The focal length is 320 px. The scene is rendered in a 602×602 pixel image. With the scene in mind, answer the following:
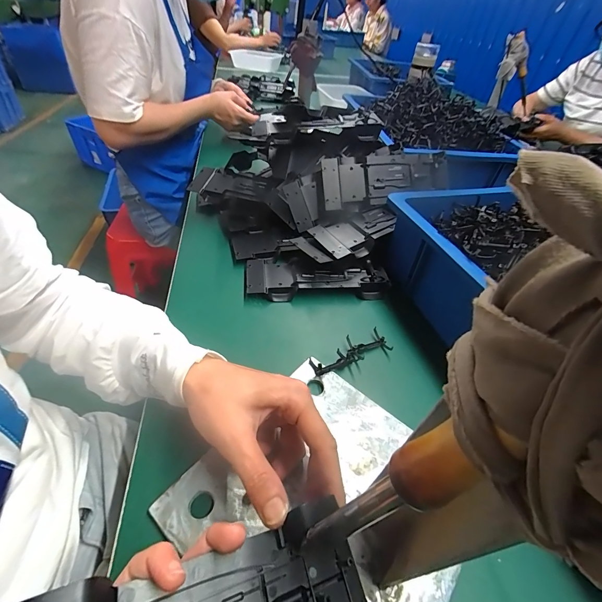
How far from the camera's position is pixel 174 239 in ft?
2.911

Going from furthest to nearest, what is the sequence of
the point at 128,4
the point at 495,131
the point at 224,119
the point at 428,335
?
the point at 224,119 → the point at 495,131 → the point at 128,4 → the point at 428,335

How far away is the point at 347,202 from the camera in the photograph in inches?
18.79

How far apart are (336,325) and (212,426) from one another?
22.4 centimetres

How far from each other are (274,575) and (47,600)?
104mm

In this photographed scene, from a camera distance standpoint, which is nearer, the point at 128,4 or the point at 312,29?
the point at 128,4

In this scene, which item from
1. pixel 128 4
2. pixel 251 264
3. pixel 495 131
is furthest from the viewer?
pixel 495 131

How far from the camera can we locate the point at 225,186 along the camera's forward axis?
0.532 m

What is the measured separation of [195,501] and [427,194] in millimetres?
445

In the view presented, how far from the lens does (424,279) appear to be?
391 millimetres

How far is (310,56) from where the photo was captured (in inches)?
32.57

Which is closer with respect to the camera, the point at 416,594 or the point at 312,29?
the point at 416,594

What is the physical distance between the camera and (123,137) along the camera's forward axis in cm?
66.4

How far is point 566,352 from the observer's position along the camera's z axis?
74 millimetres

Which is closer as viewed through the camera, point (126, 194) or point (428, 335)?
point (428, 335)

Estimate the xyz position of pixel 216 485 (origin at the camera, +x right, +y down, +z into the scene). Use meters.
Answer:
(-0.067, 0.147, 0.251)

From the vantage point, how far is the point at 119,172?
2.737ft

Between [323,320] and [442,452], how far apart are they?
0.970 feet

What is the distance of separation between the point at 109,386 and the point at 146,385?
0.041m

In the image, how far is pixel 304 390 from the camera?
236 mm

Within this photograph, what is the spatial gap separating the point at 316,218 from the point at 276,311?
0.168 meters

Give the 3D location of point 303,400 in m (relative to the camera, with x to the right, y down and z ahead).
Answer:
(0.002, 0.073, 0.233)

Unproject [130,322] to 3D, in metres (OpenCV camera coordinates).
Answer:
(-0.156, 0.020, 0.288)
